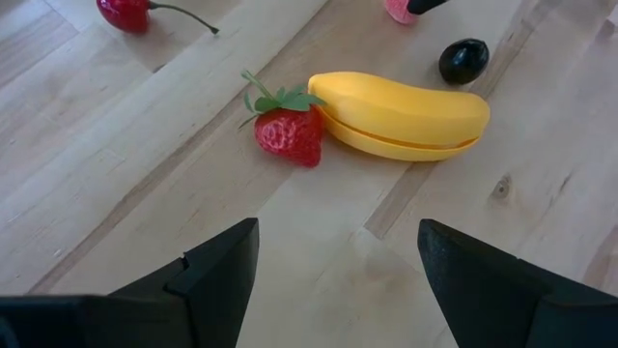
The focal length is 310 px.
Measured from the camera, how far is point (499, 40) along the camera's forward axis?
0.640 ft

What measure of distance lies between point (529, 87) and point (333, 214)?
0.147 metres

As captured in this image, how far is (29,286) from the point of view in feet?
0.433

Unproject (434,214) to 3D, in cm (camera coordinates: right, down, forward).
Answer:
(6.4, 1.9, 16.3)

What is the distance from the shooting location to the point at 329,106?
14.5 centimetres

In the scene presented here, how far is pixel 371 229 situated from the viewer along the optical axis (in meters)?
0.157

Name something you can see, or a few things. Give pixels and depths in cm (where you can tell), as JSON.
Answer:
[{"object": "strawberry", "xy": [288, 130], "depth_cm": 13.4}, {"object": "cherry", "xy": [126, 12]}]

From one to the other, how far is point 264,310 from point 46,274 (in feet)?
0.313

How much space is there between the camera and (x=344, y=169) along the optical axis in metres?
0.162

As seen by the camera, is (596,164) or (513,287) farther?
(596,164)

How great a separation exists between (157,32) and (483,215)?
200mm

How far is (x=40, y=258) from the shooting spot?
13.5 centimetres

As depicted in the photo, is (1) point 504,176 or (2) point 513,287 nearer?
(2) point 513,287

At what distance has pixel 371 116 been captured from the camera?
14.0cm

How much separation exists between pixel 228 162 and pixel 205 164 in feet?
0.037

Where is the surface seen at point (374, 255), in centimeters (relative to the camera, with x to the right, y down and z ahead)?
(3.1, 3.9, 15.4)

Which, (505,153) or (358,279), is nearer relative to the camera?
(358,279)

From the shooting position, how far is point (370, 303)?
0.148m
